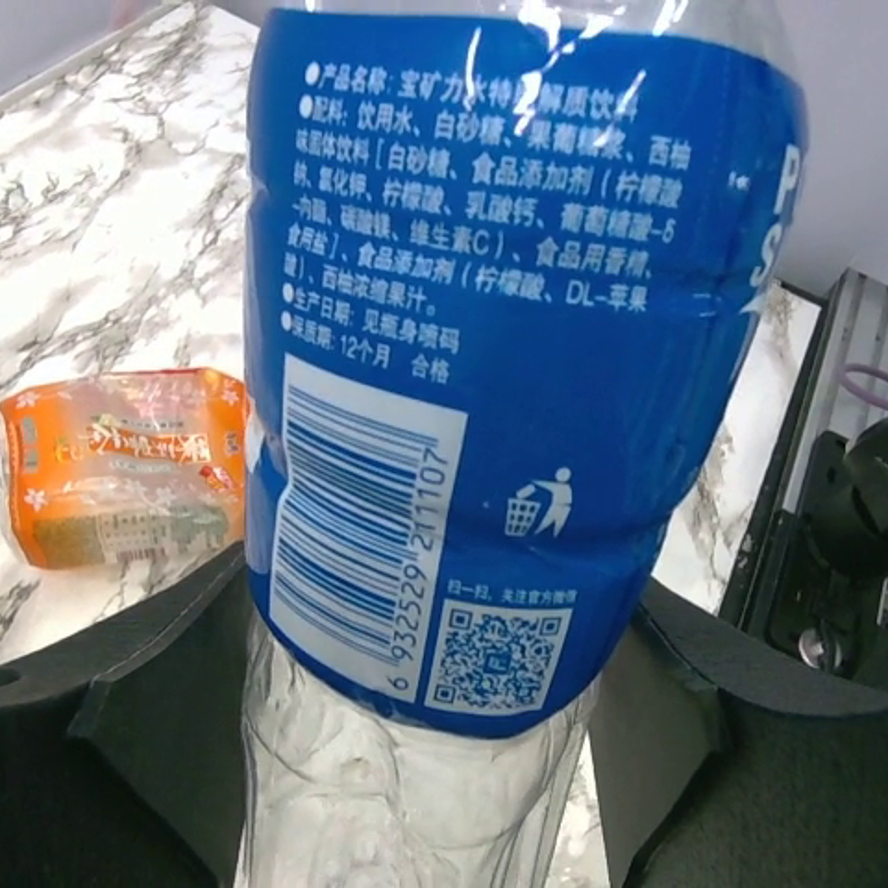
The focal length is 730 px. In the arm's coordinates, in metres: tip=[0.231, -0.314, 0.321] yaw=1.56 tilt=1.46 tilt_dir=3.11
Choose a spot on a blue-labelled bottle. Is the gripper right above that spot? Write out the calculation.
Blue-labelled bottle: at (520, 213)
Where the gripper would land: (426, 544)
Error right in the picture ≈ -0.003 m
Error up in the picture ≈ -0.012 m, ignoring height (the point only appears above the landing spot because of the viewpoint)
Picture right, in the arm's axes = (cos(yaw), sin(yaw)) = (cos(1.56), sin(1.56)) = (0.011, 1.000)
Picture up, in the arm's axes = (-sin(yaw), cos(yaw)) = (-1.000, 0.011)
Move = error right × picture right + error up × picture up = -0.003 × (0.011, 1.000) + (-0.012) × (-1.000, 0.011) = (0.012, -0.003) m
Target = tip + move = (0.231, -0.314) + (0.012, -0.003) = (0.243, -0.317) m
Distance to move = √(0.012² + (-0.003)²) = 0.012 m
Lined up (within 0.02 m)? 0.012 < 0.02, so yes
